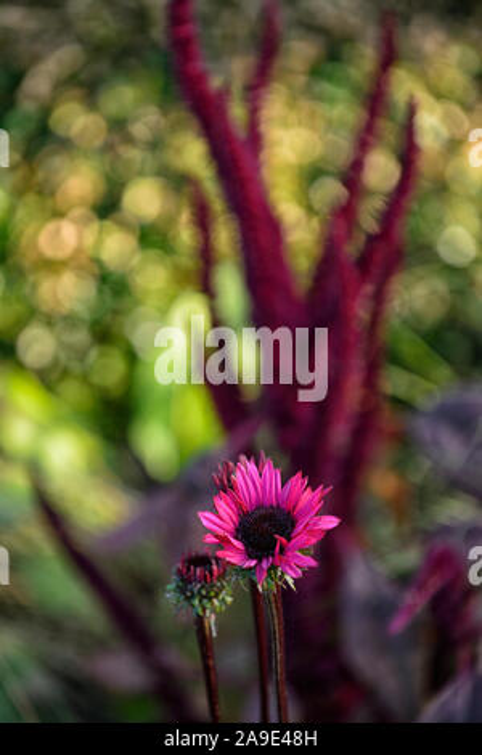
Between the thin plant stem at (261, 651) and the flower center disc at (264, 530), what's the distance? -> 131 millimeters
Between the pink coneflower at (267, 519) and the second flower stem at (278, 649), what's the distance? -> 77 millimeters
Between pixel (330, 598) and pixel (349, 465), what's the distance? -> 107 millimeters
